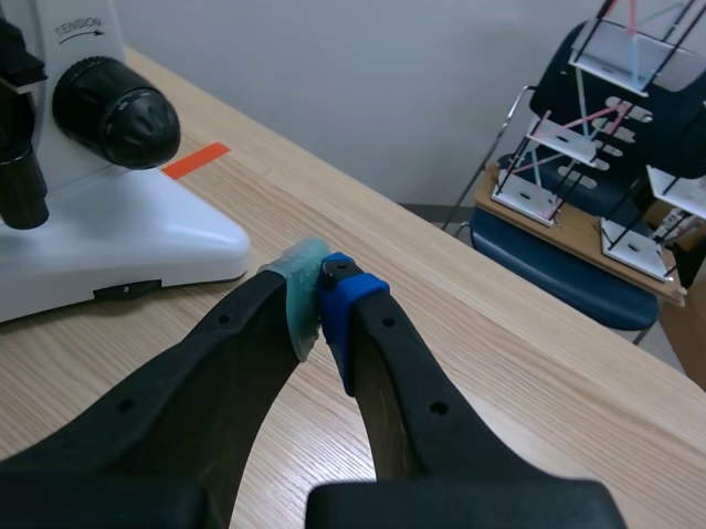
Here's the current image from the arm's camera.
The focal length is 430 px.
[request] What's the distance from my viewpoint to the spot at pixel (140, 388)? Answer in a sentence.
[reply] That's 6.9 cm.
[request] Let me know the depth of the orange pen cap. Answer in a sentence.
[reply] This photo doesn't show any orange pen cap.
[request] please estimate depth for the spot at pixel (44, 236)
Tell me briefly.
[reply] Somewhere near 26.5 cm.
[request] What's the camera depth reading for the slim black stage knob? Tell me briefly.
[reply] Roughly 20.9 cm from the viewpoint.
